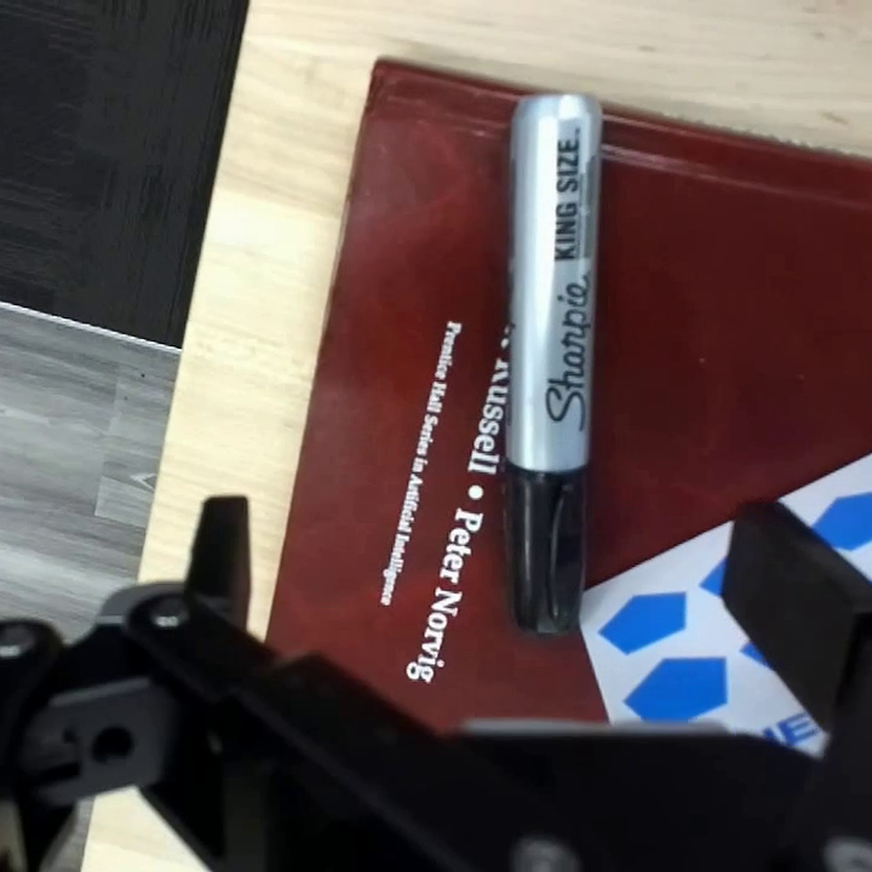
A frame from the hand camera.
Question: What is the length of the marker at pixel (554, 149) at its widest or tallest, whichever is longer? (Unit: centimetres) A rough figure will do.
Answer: It measures roughly 14 cm.

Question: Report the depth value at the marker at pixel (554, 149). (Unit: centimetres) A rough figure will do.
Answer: Approximately 20 cm.

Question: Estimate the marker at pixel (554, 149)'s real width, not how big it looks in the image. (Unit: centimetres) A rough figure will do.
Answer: Approximately 2 cm.

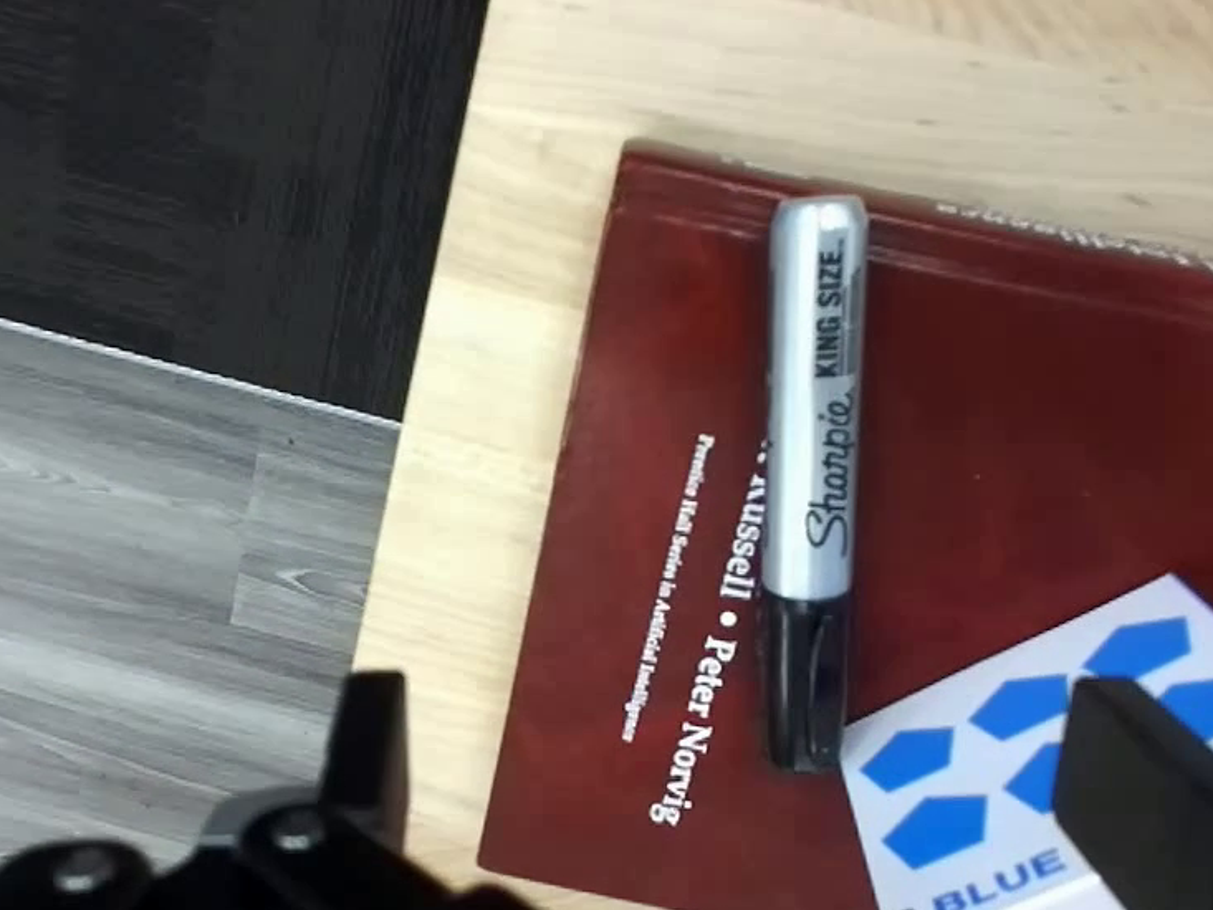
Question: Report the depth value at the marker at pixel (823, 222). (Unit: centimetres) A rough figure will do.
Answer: Approximately 26 cm.

